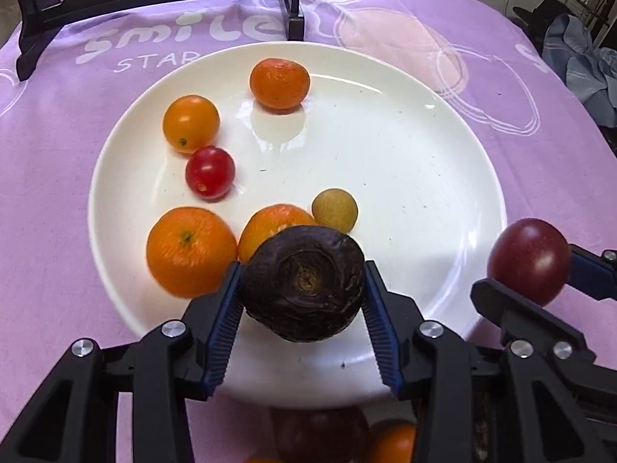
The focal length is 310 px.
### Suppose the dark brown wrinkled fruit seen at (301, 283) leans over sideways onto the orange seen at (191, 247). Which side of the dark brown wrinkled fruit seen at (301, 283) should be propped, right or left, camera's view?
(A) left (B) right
(A) left

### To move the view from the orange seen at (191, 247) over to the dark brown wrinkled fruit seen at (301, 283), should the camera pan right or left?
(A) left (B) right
(B) right

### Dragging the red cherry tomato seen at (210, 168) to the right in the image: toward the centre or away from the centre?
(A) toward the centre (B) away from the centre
(A) toward the centre

